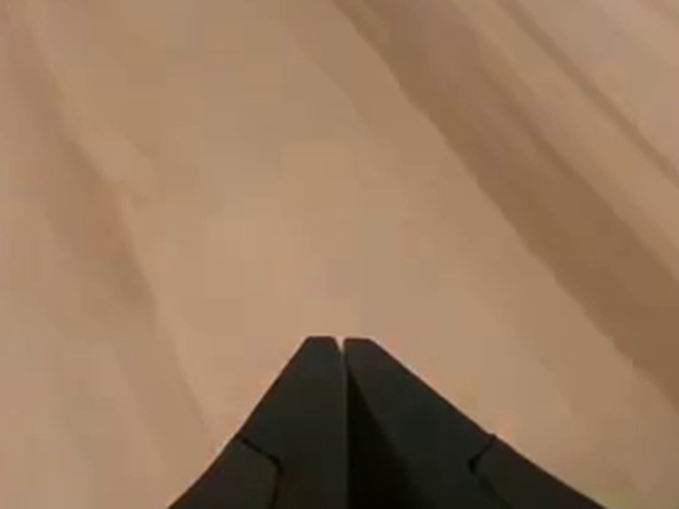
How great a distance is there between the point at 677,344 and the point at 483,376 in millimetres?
54

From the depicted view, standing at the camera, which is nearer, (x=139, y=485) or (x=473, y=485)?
(x=473, y=485)

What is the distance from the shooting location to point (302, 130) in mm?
277

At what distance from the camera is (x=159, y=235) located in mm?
266

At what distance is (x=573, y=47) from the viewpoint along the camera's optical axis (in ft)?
0.907

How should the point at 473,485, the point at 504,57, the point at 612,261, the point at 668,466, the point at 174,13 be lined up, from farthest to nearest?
the point at 174,13, the point at 504,57, the point at 612,261, the point at 668,466, the point at 473,485

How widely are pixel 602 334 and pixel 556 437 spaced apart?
3.3 cm

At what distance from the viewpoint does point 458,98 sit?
0.273 meters

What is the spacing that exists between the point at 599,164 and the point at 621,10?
65 millimetres

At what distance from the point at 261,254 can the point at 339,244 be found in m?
0.026

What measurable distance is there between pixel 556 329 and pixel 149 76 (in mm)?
176

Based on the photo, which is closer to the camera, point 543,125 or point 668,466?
point 668,466

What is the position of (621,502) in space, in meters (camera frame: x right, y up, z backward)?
(0.072, -0.063, -0.209)

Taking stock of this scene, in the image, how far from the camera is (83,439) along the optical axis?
236mm

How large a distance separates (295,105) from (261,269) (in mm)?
65

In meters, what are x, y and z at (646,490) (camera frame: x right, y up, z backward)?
(0.078, -0.060, -0.209)

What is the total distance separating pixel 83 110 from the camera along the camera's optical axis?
0.296 m

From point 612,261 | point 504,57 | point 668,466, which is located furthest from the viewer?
point 504,57

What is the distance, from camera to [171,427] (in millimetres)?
234

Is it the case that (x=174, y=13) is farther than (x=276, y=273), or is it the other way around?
(x=174, y=13)

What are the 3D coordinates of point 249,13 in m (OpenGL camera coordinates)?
(-0.036, 0.095, -0.306)

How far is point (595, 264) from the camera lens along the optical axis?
239mm

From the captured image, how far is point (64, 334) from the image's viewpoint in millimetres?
253
